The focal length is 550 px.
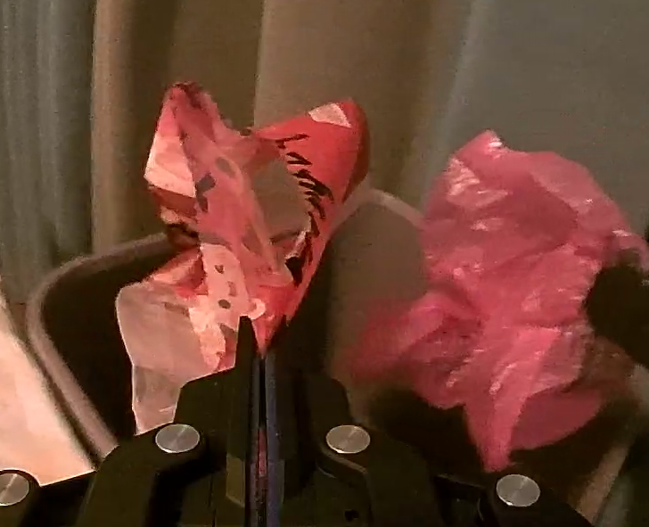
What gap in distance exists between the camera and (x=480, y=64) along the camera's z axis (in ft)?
0.889

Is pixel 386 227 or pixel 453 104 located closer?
pixel 453 104

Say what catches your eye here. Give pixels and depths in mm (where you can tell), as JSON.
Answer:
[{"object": "pale plastic liner", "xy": [162, 346]}, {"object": "bunched pink plastic bag", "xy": [519, 292], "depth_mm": 156}, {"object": "crumpled red snack wrapper", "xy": [269, 203], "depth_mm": 139}, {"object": "dark trash bin", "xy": [82, 346], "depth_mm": 226}]

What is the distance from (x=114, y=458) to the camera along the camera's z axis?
0.075m

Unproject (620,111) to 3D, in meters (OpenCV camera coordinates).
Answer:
(0.143, -0.067, 0.224)

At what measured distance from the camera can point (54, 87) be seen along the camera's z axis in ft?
1.453

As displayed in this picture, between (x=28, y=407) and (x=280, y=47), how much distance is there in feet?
0.800

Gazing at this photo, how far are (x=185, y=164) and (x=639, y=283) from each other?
128 mm

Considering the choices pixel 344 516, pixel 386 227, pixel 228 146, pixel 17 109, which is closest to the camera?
pixel 344 516

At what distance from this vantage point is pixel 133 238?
41.7 centimetres

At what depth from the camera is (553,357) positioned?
14.6 cm

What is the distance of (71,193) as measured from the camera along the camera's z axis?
502 mm

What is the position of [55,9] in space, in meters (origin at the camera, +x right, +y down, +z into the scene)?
(-0.235, -0.222, 0.400)

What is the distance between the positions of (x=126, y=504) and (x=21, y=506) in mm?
15

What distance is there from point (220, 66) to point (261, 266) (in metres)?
0.278

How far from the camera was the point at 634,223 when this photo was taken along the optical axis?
0.789 ft

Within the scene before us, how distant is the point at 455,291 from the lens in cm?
16.9

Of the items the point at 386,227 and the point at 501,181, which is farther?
the point at 386,227
